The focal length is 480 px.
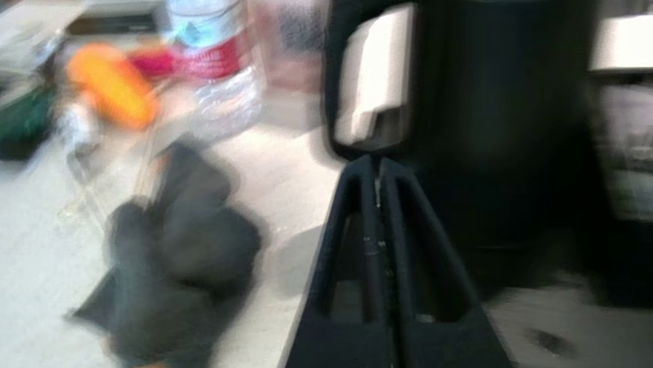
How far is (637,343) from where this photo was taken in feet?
0.959

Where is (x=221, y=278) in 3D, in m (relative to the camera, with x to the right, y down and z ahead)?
(-0.069, 0.063, 0.319)

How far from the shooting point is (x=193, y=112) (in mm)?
508

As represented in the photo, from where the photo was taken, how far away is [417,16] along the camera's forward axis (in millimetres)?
256

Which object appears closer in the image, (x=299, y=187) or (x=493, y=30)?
(x=493, y=30)

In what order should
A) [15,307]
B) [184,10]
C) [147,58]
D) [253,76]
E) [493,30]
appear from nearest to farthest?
[493,30]
[15,307]
[184,10]
[253,76]
[147,58]

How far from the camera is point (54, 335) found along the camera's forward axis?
32.8 cm

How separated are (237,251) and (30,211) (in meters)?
0.224

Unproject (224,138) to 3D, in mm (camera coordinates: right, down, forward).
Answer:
(-97, -43, 474)

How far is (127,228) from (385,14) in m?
0.209

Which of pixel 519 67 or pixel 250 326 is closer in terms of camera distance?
pixel 519 67

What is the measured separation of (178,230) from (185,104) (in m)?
0.239

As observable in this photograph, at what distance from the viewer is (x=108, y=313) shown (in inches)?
13.14

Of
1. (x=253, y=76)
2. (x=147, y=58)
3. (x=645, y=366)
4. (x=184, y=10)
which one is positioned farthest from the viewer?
(x=147, y=58)

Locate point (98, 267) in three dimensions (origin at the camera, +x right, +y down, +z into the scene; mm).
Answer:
(-172, 64, 368)

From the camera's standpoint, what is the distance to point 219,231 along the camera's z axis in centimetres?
31.6

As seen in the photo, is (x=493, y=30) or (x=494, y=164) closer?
(x=493, y=30)

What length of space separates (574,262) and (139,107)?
41.4 cm

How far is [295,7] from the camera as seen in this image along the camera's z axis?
43.4cm

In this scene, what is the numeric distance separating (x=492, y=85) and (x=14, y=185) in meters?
0.420

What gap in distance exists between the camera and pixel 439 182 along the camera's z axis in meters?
0.312

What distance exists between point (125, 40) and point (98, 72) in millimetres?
186

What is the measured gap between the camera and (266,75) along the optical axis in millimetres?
500
